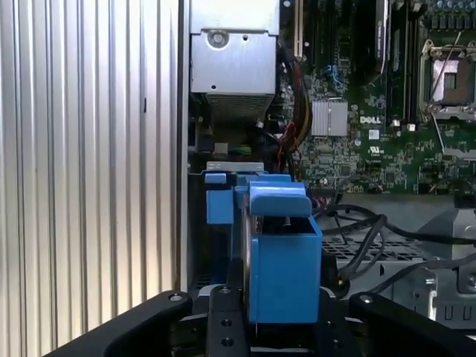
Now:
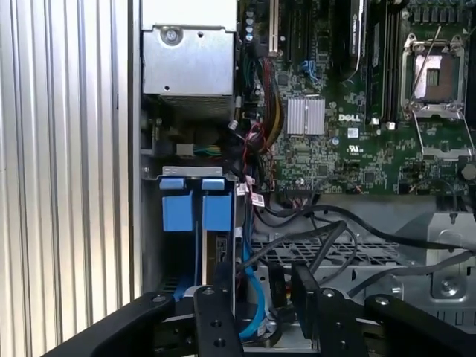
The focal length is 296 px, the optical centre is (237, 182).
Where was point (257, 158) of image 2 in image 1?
[288, 157]
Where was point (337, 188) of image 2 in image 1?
[359, 188]
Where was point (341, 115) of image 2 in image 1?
[362, 117]
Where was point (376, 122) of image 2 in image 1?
[397, 124]
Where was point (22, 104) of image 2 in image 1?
[54, 107]
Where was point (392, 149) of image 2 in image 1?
[411, 150]
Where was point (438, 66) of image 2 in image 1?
[455, 70]
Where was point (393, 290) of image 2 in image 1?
[427, 281]
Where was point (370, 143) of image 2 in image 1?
[390, 144]
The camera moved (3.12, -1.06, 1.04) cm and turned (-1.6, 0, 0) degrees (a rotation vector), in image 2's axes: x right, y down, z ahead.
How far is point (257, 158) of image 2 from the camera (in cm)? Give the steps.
Same point in image 1: (288, 157)
Lens distortion: small
With the camera's turn undone = (288, 157) rotated by (1.6, 0, 0) degrees = (288, 149)
Disparity in x = 288 - 257 = 31 px
Pixels from centre = 288 - 237 = 51 px
Depth = (focal length · move right - pixels from centre · move ahead) / disparity = (296 · 3.12 - 51 · 1.04) / 31 = (923.52 - 53.04) / 31 = 870.48 / 31 = 28.1 cm
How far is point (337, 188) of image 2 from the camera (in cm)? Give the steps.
Same point in image 1: (359, 188)
Lens distortion: small
With the camera's turn undone = (359, 188) rotated by (1.6, 0, 0) degrees = (359, 180)
Disparity in x = 359 - 337 = 22 px
Pixels from centre = 359 - 237 = 122 px
Depth = (focal length · move right - pixels from centre · move ahead) / disparity = (296 · 3.12 - 122 · 1.04) / 22 = (923.52 - 126.88) / 22 = 796.64 / 22 = 36.2 cm
